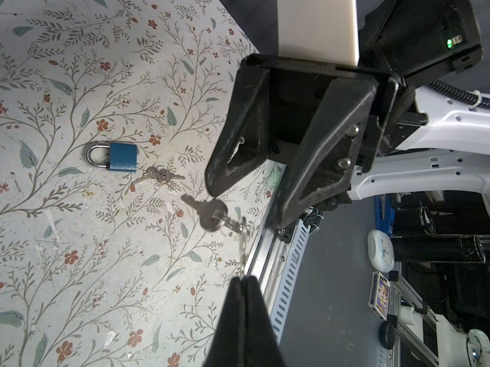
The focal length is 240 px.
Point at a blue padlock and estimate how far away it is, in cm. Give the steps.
Location: (122, 162)
Endpoints: (109, 170), (112, 142)
Size in the image = sqrt((112 - 109)**2 + (170 - 142)**2) = 28 px
Actual size ~ 3.6 cm
Depth = focal length * actual size / size in the image = 240 * 3.6 / 28 = 30.9 cm
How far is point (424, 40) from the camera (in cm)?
16.7
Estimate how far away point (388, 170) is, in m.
0.395
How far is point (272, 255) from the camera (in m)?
0.478
